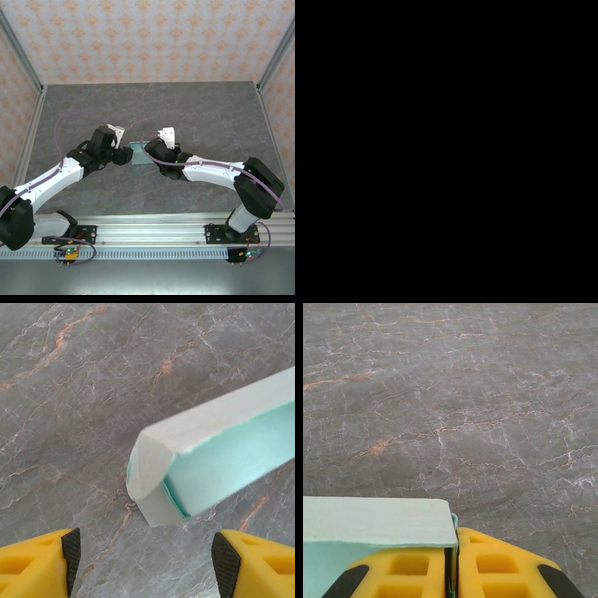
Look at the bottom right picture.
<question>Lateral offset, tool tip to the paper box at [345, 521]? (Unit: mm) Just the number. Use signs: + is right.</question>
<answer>-42</answer>
